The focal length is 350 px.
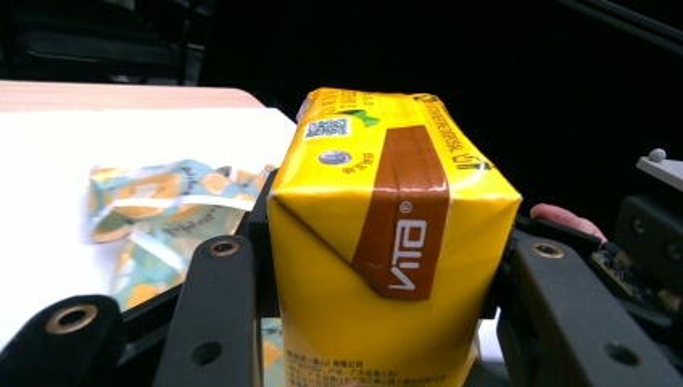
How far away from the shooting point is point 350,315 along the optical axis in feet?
0.251

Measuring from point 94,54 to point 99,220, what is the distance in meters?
0.967

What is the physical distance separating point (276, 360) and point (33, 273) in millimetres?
163

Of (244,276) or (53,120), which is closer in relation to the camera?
(244,276)

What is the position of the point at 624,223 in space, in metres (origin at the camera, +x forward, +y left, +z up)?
(0.174, -0.142, -0.015)

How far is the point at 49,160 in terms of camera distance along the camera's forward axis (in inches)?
11.11

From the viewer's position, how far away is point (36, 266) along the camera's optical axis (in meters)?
0.214

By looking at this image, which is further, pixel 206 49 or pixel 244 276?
pixel 206 49

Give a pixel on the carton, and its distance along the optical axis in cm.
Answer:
(387, 242), 6.7 cm

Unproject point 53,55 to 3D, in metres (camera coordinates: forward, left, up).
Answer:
(0.866, 0.718, 0.344)

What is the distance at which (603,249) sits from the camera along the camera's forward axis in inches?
7.30

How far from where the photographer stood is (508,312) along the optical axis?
0.077m

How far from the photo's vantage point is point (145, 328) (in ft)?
0.221

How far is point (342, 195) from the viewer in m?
0.064

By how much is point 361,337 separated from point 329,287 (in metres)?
0.015

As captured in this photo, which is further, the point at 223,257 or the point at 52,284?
the point at 52,284

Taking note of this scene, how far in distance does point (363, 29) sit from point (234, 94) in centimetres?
74.3

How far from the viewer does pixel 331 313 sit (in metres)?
0.077
